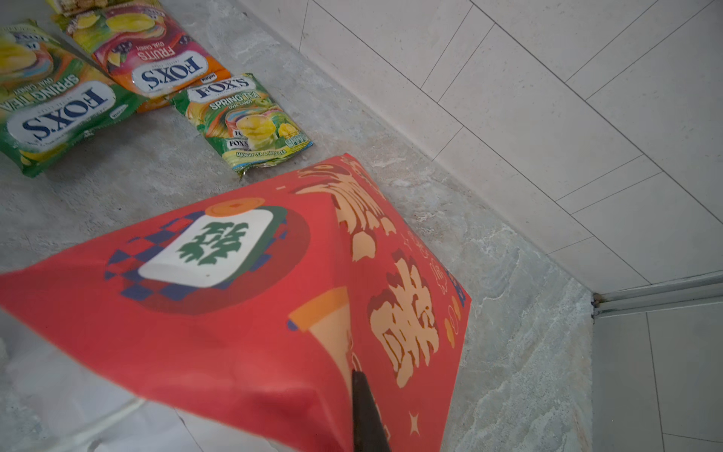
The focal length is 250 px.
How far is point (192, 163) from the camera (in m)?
0.337
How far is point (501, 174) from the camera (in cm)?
47.8
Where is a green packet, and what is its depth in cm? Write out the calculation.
Location: (232, 110)
Edge pixels: (207, 83), (278, 163)
Size in the image = √((278 - 207)² + (163 - 83)²) = 107 px
Physical size ≈ 14.2 cm
Depth = focal length × physical size / size in the image = 250 × 14.2 / 107 = 33.2 cm
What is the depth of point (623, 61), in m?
0.315
